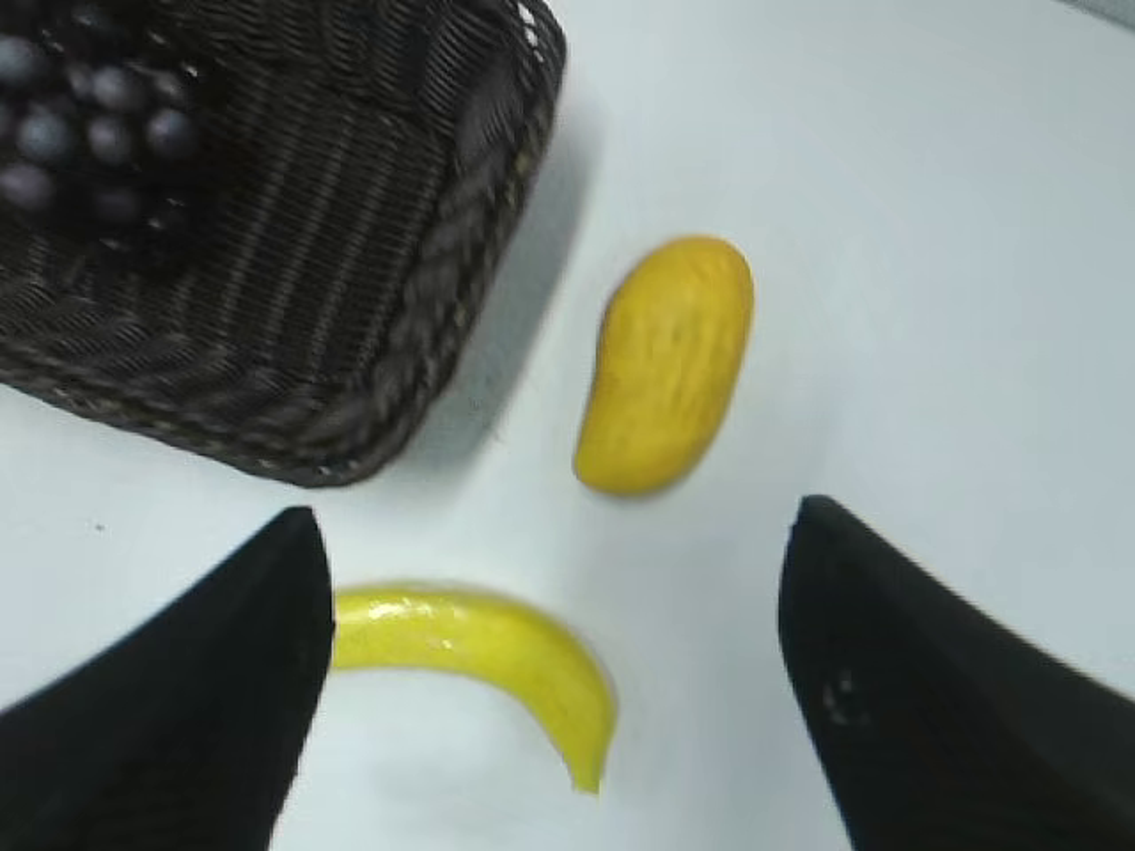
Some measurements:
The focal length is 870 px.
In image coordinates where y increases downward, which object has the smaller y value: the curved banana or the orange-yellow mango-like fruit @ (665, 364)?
the orange-yellow mango-like fruit

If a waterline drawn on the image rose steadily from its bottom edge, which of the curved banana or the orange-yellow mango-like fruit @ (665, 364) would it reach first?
the curved banana

